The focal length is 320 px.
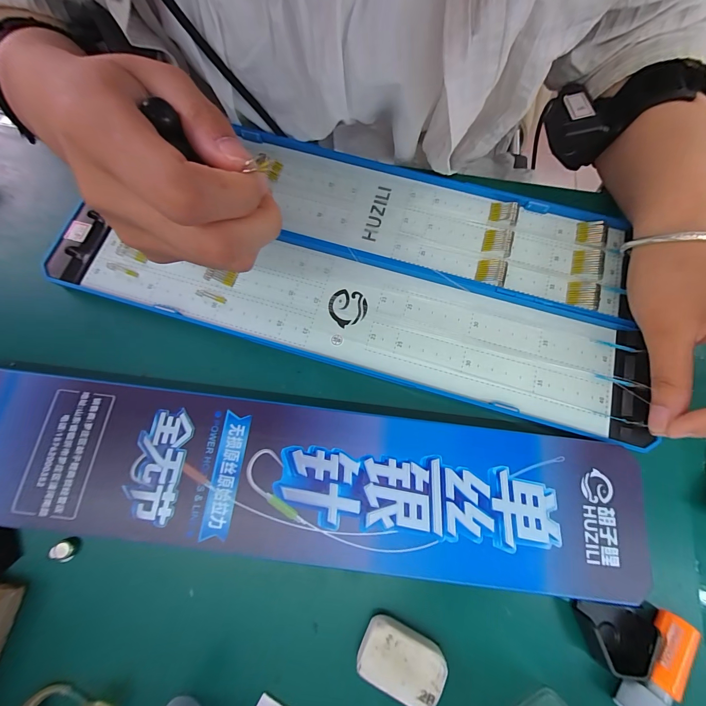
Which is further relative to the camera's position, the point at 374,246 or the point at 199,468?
the point at 374,246

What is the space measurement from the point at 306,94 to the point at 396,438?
243 mm

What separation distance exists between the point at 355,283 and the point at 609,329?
0.19 metres

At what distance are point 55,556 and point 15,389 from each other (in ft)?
0.35

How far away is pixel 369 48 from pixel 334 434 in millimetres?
225

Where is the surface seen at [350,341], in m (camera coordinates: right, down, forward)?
(-0.002, -0.008, 0.234)

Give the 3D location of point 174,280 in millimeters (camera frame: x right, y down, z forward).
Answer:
(-136, -55, 244)

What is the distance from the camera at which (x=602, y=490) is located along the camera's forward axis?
0.633 feet

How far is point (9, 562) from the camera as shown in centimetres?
19.8

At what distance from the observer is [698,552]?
8.13 inches

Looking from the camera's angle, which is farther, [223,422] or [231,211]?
[223,422]

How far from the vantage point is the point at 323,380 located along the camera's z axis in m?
0.23

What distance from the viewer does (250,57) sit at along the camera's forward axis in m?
0.21

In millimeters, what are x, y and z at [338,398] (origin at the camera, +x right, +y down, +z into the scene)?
(-10, 32, 225)

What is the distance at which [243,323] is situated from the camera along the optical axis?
0.773 ft

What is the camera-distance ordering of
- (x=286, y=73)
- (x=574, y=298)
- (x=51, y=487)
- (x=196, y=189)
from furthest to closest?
(x=574, y=298) → (x=286, y=73) → (x=51, y=487) → (x=196, y=189)

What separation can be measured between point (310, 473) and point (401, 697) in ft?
0.41

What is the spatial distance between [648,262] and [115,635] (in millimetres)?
407

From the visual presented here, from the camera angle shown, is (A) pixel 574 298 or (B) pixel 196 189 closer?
(B) pixel 196 189

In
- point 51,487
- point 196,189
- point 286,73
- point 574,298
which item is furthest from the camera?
point 574,298

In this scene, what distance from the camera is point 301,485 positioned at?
189 millimetres

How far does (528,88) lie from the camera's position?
0.20 metres

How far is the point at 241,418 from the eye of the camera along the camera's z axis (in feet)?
0.65
